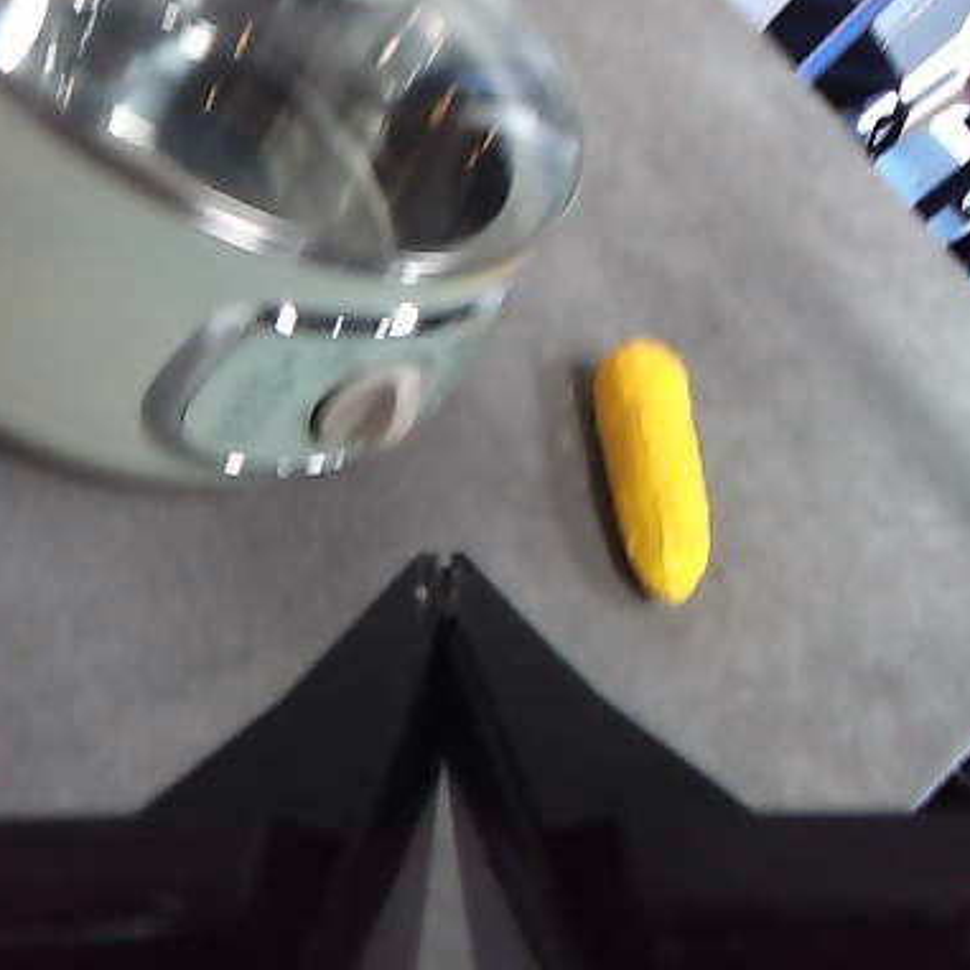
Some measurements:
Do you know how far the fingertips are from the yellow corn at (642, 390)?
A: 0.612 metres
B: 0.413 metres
B
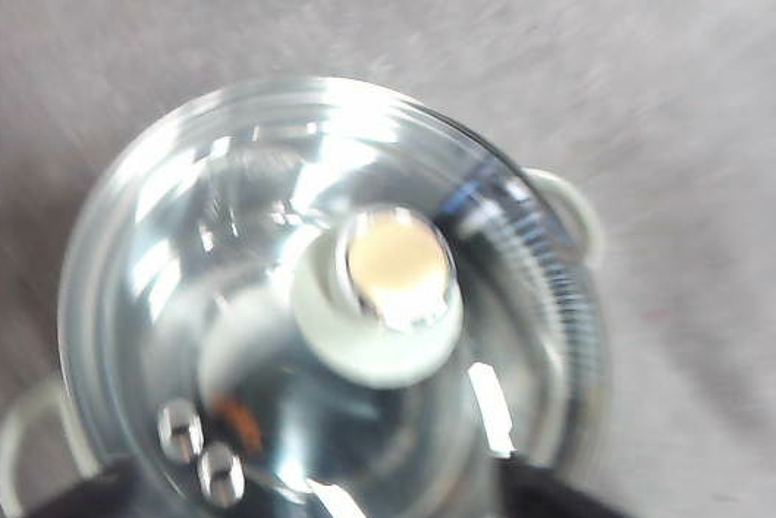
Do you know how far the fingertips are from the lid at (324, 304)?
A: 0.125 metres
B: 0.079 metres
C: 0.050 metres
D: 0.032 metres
A
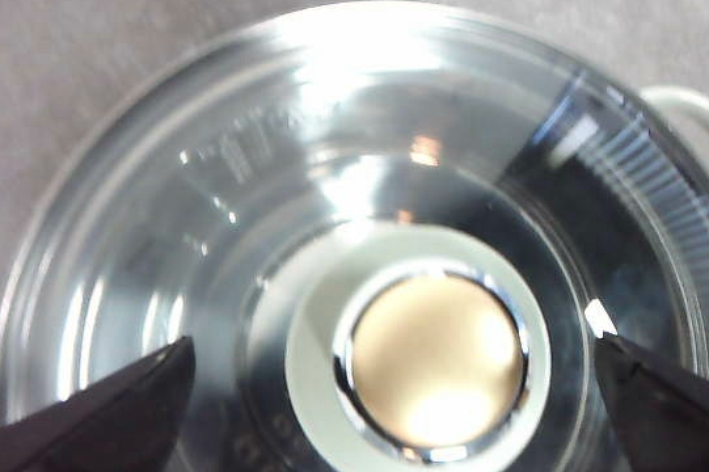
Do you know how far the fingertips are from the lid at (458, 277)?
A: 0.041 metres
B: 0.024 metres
B
